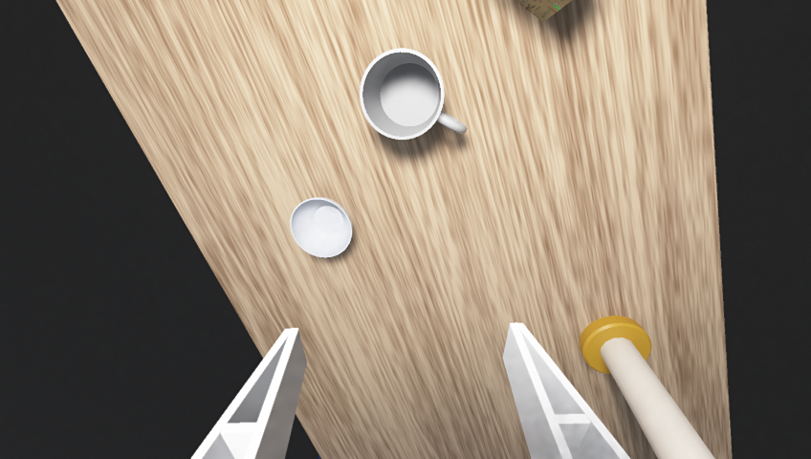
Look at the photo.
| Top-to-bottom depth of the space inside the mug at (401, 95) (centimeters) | 7.5 |
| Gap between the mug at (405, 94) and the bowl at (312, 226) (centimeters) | 11.5 |
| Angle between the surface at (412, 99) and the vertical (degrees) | 90 |
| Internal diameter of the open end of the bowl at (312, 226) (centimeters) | 8.0 |
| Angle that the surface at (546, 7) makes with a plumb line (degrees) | 0 |
